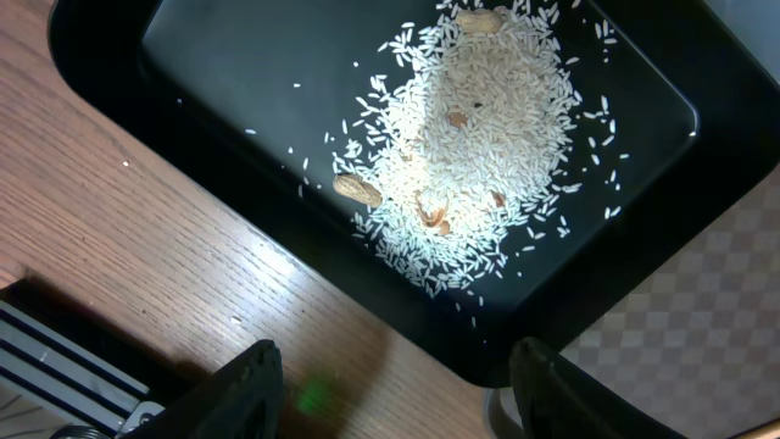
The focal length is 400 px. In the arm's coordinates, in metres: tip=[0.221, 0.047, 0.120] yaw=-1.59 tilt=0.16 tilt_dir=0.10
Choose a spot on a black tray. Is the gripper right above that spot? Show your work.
Black tray: pixel (190, 79)
Going straight down, the gripper lands at: (396, 212)
Error right in the image ≈ -0.107 m
Error up in the image ≈ 0.068 m
Image right, in the arm's axes = (cos(yaw), sin(yaw)) = (cos(-1.59), sin(-1.59)) = (-0.019, -1.000)
Image up, in the arm's axes = (-sin(yaw), cos(yaw)) = (1.000, -0.019)
Move = error right × image right + error up × image up = -0.107 × (-0.019, -1.000) + 0.068 × (1.000, -0.019) = (0.070, 0.106) m
New position = tip + move = (0.221, 0.047) + (0.070, 0.106) = (0.291, 0.153) m
Distance to move = √(0.070² + 0.106²) = 0.127 m
Lined up (within 0.02 m)? 0.127 ≥ 0.02, so no
